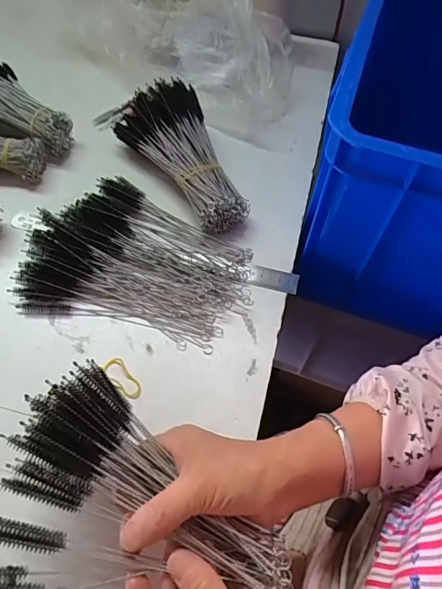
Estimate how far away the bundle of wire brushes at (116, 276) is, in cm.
47.1
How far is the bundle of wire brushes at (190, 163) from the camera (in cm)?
52.4
